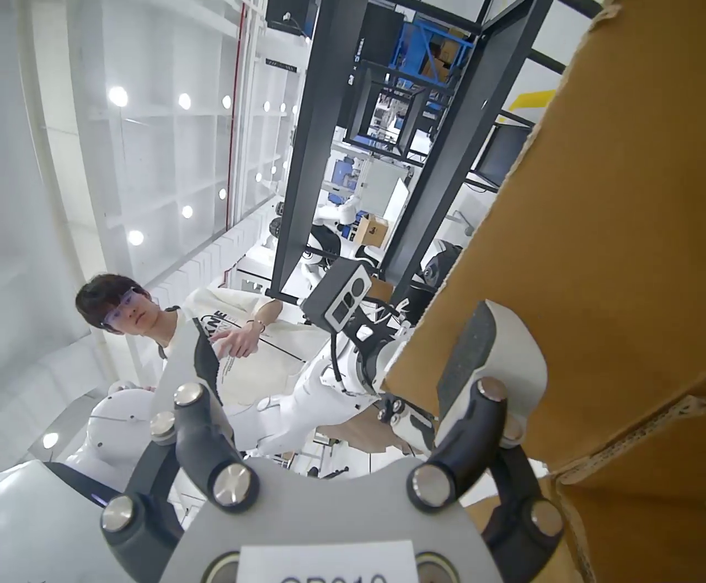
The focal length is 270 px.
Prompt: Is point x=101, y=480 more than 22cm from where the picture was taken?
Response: yes

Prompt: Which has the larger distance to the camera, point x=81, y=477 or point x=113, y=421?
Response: point x=113, y=421

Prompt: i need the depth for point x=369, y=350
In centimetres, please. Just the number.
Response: 29

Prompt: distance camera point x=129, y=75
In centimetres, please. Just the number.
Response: 312

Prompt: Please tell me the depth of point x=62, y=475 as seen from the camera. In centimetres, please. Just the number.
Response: 32

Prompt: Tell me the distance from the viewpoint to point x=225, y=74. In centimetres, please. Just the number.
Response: 436

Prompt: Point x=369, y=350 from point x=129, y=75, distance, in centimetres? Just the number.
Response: 494

